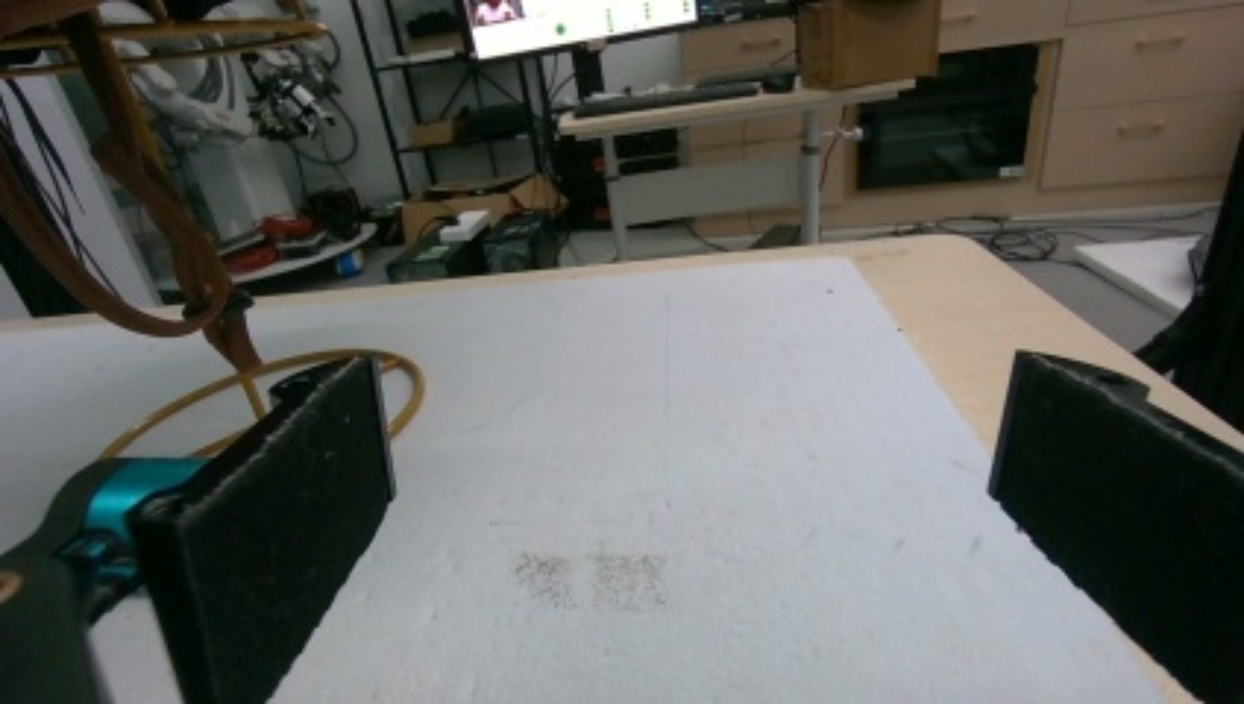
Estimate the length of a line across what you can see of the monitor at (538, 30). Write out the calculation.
True span ~ 54.1 cm
Endpoints: (465, 30), (667, 30)
Span in pixels = 667 - 465 = 202 px
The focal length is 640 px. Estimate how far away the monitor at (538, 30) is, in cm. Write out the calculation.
Depth = focal length * true span / span in pixels = 640 * 54.1 / 202 = 171.4 cm
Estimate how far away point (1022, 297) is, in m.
0.39
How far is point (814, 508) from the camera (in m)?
0.23
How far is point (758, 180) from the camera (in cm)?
198.1
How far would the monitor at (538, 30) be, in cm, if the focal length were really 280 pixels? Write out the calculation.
Depth = focal length * true span / span in pixels = 280 * 54.1 / 202 = 75.0 cm
